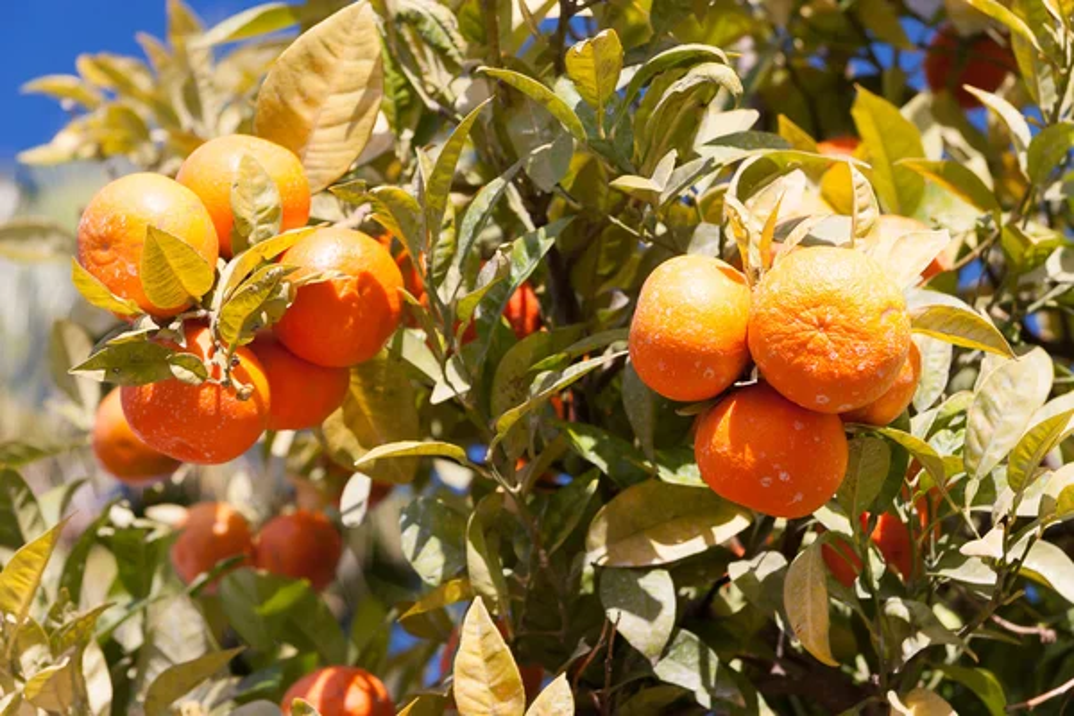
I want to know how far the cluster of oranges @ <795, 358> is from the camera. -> 78.5 cm
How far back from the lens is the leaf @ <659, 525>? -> 92.3 cm
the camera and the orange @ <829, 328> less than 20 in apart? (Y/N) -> N
